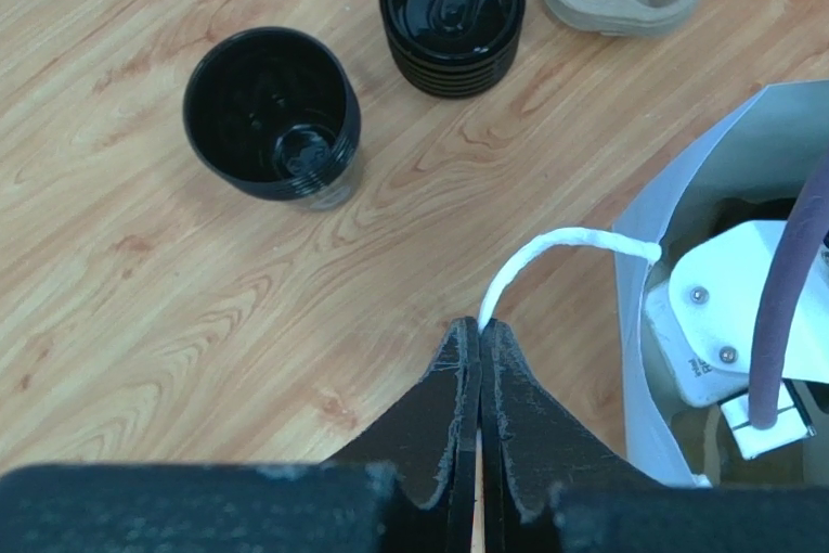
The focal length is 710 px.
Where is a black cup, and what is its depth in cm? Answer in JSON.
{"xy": [270, 106], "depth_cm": 43.4}
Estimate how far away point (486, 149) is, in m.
0.495
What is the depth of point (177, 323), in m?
0.475
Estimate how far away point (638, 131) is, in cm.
49.7
